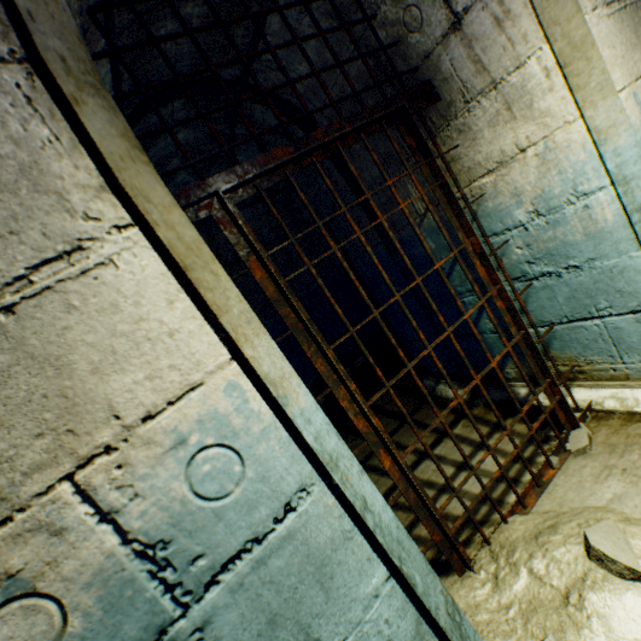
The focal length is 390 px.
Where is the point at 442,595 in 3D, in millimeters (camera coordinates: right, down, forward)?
(345, 777, 1017)

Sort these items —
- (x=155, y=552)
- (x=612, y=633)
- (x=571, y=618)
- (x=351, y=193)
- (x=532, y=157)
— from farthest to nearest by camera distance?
(x=351, y=193)
(x=532, y=157)
(x=571, y=618)
(x=612, y=633)
(x=155, y=552)

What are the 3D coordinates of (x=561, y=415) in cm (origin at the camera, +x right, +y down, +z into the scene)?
(145, 57, 218)

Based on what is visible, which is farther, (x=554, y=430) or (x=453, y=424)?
(x=453, y=424)

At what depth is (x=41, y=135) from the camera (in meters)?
0.77

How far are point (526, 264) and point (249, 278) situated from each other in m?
4.13

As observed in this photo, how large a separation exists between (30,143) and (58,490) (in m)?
0.62

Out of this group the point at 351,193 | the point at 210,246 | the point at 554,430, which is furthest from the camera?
the point at 210,246

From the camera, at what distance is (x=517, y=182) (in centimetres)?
203

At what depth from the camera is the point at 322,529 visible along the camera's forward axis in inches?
33.7

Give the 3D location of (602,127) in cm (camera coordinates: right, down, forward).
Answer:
(122, -83, 164)

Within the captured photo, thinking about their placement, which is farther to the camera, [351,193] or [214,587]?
[351,193]

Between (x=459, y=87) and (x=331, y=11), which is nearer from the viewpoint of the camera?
(x=459, y=87)

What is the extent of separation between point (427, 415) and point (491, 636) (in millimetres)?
2186

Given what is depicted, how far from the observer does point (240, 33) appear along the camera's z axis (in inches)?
91.5

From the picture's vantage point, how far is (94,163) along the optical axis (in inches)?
31.8

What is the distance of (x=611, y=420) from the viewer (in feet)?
7.03

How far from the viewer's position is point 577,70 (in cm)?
162

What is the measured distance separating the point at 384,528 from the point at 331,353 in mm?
826

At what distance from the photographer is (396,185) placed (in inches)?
107

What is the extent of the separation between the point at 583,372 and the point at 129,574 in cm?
257

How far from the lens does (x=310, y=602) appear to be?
2.68 ft

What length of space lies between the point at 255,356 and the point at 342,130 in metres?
1.38
